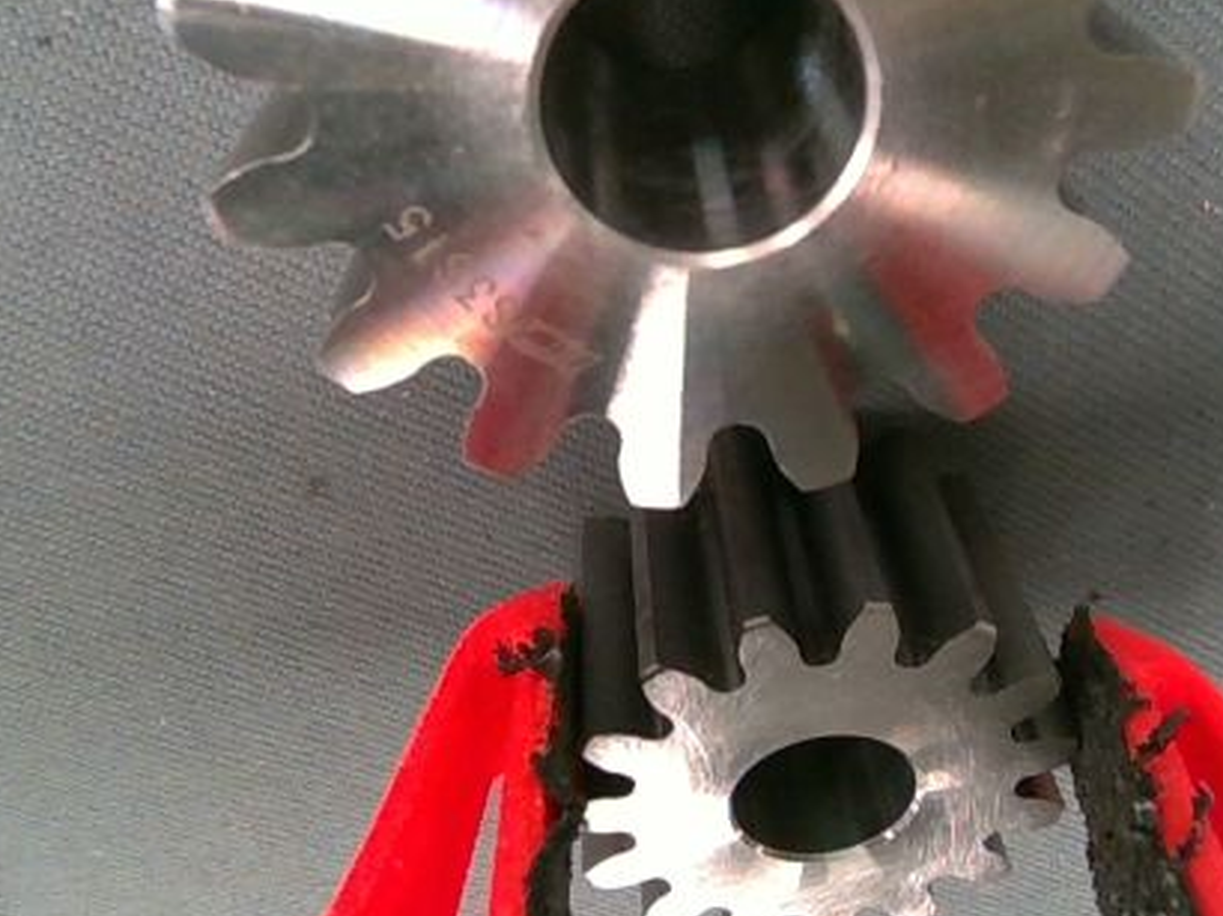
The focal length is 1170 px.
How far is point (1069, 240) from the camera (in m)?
0.063
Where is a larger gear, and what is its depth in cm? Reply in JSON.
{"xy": [690, 76], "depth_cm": 8.4}
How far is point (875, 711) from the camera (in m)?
0.085
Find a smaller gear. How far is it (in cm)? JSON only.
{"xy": [824, 774], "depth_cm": 9.7}
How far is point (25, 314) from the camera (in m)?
0.093
